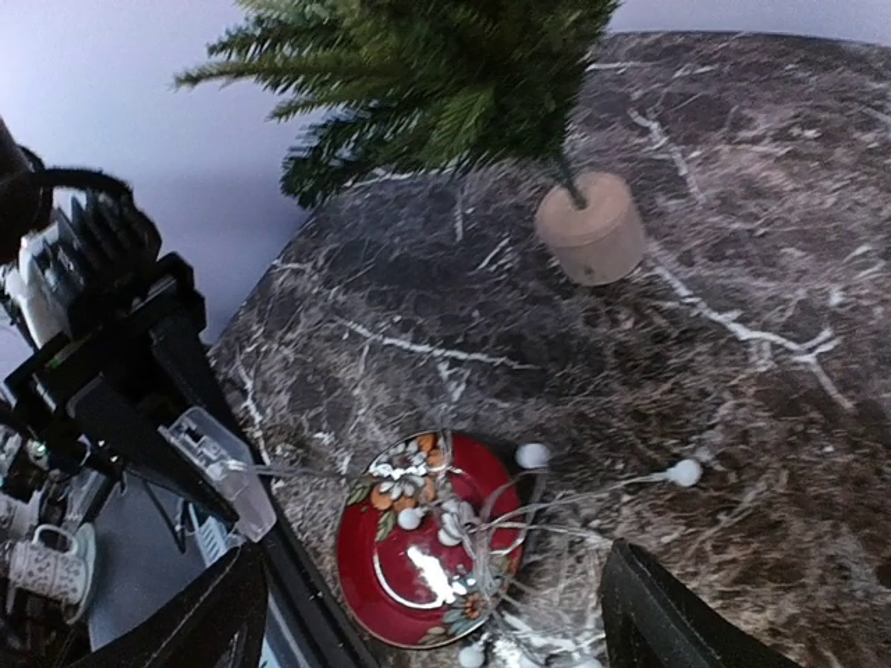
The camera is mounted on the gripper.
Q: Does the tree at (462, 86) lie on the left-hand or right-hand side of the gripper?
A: right
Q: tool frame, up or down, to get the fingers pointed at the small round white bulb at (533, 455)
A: down
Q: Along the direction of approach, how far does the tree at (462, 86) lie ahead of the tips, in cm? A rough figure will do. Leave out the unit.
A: 19
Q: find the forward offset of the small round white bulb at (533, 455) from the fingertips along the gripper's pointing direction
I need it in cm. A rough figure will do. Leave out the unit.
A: 18
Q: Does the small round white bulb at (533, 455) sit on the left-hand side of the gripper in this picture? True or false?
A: False.
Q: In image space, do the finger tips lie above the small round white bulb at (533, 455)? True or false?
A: False.
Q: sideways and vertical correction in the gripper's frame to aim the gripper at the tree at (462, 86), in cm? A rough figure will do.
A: 1 to the right, 11 up
